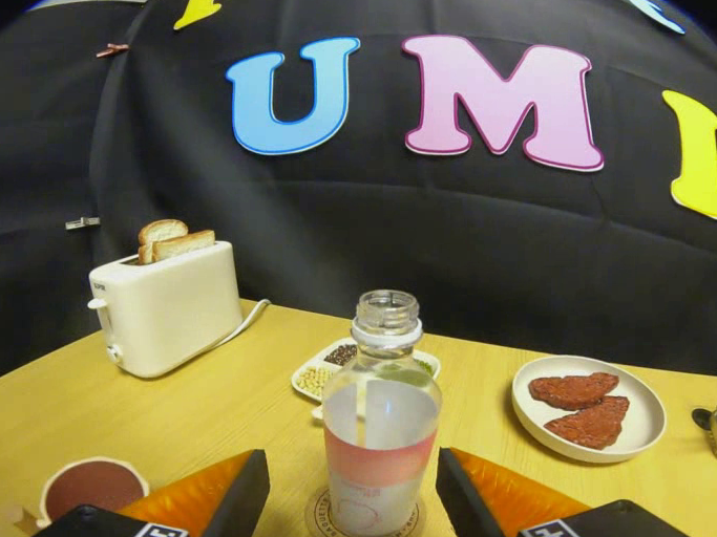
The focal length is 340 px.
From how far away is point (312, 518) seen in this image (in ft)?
0.586

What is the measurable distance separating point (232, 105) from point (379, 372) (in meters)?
0.773

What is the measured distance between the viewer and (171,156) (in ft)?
2.455

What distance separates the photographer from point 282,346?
49.3cm

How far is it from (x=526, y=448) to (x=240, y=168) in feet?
2.444

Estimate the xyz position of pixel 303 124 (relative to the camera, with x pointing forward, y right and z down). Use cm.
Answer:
(61.9, -10.5, -33.0)

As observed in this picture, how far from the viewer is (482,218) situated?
0.550 meters

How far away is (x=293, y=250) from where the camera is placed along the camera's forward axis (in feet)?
2.255

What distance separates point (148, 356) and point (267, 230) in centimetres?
39.9

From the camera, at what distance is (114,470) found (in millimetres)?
128

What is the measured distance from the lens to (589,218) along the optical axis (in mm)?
481

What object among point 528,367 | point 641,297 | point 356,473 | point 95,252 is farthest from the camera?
point 95,252

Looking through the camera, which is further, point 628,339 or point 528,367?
point 628,339

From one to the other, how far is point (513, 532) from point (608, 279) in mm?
581

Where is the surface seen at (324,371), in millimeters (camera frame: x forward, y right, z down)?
(393, -41, 141)

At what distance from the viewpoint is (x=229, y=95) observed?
2.162ft

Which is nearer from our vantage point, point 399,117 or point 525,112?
point 525,112

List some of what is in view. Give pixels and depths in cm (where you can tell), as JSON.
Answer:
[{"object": "wooden table", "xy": [267, 419], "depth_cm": 31.7}, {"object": "white toaster", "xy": [166, 309], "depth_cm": 39.1}, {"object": "white plate", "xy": [589, 408], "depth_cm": 28.3}, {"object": "cup", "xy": [93, 488]}, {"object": "clear uncapped bottle", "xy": [378, 419]}]
